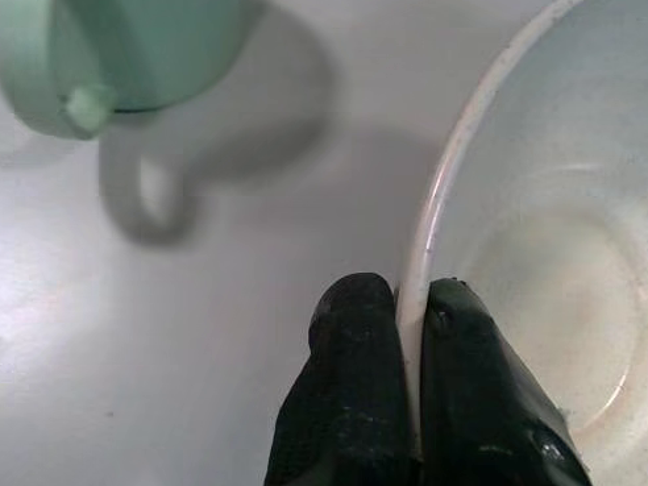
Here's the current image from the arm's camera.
* **more remote of point <618, 430> and point <422, 366>:** point <618, 430>
* **camera range to point <617, 478>:** 14.3 centimeters
* **range to point <414, 398>:** 7.5 centimeters
